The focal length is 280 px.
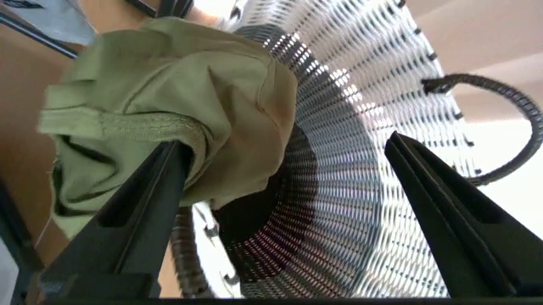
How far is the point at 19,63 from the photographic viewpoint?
1.647ft

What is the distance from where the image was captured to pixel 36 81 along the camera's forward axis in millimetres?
511

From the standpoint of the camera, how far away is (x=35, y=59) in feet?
1.679

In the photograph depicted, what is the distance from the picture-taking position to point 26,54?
0.505 metres

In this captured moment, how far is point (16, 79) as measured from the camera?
502 millimetres

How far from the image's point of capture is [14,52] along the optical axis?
0.497 m
